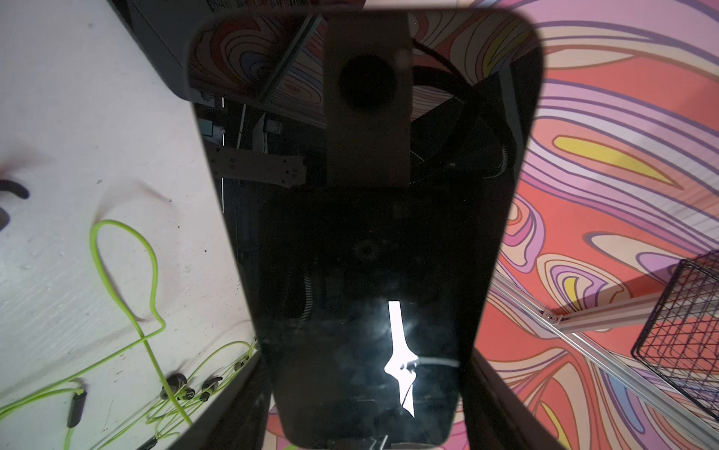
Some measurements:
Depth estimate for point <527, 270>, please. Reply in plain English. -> Looking through the camera, point <527, 270> is about 63.4cm away.
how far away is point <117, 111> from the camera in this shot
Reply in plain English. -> In camera coordinates, point <117, 111> has a depth of 12.2cm.
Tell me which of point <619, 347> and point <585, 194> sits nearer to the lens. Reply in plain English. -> Of point <619, 347> and point <585, 194>, the one in front from the camera's view is point <585, 194>.
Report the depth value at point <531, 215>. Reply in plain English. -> The estimated depth of point <531, 215> from the camera is 50.6cm.
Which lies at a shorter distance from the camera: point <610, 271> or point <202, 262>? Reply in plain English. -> Of point <610, 271> and point <202, 262>, the one in front from the camera's view is point <202, 262>.
